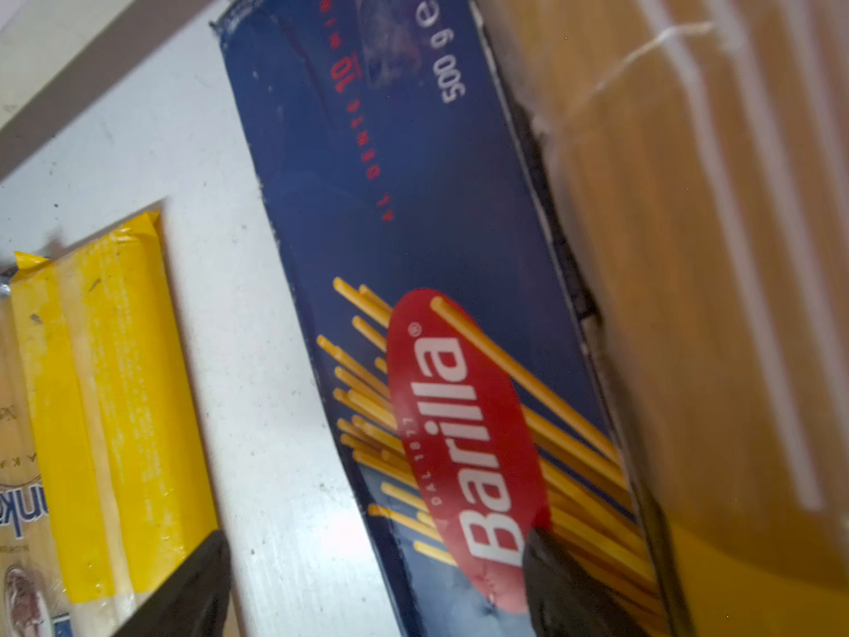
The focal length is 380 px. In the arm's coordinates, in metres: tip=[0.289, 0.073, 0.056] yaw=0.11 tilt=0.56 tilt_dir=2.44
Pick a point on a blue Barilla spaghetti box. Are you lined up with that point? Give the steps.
Blue Barilla spaghetti box: at (423, 264)
Spot straight below the gripper: (384, 521)
Error right in the image ≈ 0.012 m
Error up in the image ≈ 0.066 m
Image right, in the arm's axes = (cos(yaw), sin(yaw)) = (cos(0.11), sin(0.11)) = (0.994, 0.110)
Image up, in the arm's axes = (-sin(yaw), cos(yaw)) = (-0.110, 0.994)
Move = error right × image right + error up × image up = 0.012 × (0.994, 0.110) + 0.066 × (-0.110, 0.994) = (0.005, 0.067) m
New position = tip + move = (0.289, 0.073) + (0.005, 0.067) = (0.294, 0.140) m
Distance to move = √(0.005² + 0.067²) = 0.067 m
Lined up (within 0.02 m)? 0.067 ≥ 0.02, so no
